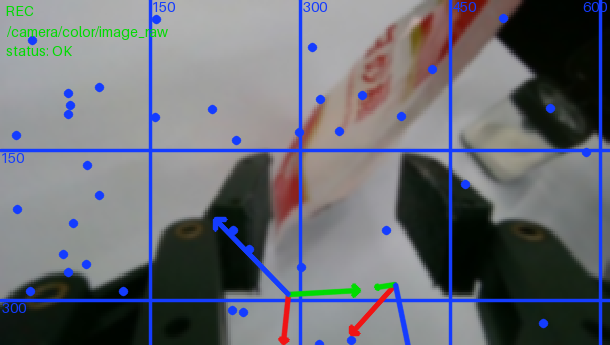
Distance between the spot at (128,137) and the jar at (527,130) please ~33.4 centimetres.
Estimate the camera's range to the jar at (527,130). ~28.9 centimetres.
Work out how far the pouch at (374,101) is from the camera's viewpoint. ~14.4 centimetres.
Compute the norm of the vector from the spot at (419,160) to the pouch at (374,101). ~5.4 centimetres.
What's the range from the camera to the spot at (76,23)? ~23.0 centimetres.
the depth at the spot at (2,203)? ~16.1 centimetres.
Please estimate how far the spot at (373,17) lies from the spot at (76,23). ~32.9 centimetres.
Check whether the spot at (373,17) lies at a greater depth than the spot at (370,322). Yes.
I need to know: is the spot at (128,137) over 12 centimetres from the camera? Yes.
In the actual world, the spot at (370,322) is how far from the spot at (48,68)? ~27.1 centimetres.
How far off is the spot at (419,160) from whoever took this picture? ~9.8 centimetres.
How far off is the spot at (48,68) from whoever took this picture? ~20.5 centimetres.
